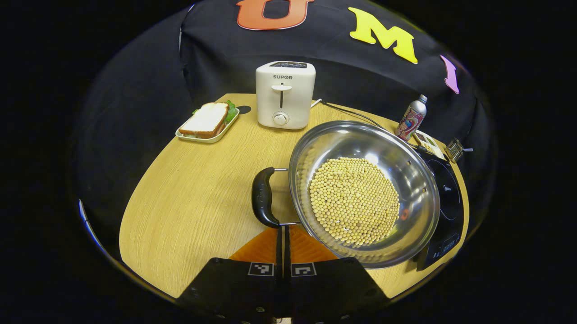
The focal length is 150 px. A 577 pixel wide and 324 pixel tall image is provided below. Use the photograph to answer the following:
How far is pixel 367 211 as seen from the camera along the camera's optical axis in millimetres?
194

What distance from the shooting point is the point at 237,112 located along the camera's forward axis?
0.333 meters

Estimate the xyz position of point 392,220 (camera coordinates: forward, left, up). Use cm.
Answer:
(18.0, -17.9, -10.9)

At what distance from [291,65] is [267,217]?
0.334 metres

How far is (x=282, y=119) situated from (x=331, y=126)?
0.098 m

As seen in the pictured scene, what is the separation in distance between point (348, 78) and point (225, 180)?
0.567 m

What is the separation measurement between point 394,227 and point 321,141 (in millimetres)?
217

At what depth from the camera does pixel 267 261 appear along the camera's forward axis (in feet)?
0.251

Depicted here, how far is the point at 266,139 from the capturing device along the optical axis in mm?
292

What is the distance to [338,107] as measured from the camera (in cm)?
41.2

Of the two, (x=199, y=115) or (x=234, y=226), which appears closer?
(x=234, y=226)

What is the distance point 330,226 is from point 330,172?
104 mm

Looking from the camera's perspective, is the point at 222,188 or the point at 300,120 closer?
the point at 222,188

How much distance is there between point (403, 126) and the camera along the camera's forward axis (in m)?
0.318

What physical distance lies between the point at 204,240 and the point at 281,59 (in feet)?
2.026

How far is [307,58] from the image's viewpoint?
38.9 cm

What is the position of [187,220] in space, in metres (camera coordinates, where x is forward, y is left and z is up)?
(0.166, 0.153, -0.098)

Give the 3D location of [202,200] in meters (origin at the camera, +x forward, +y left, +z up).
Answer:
(0.193, 0.135, -0.064)

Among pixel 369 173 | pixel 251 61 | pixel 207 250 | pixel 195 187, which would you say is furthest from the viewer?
pixel 251 61

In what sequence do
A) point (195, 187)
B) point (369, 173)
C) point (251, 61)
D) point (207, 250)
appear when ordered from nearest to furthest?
point (207, 250) < point (195, 187) < point (369, 173) < point (251, 61)

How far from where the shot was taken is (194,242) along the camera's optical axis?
0.146m

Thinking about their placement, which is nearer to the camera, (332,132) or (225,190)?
(225,190)

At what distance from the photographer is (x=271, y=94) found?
0.793ft
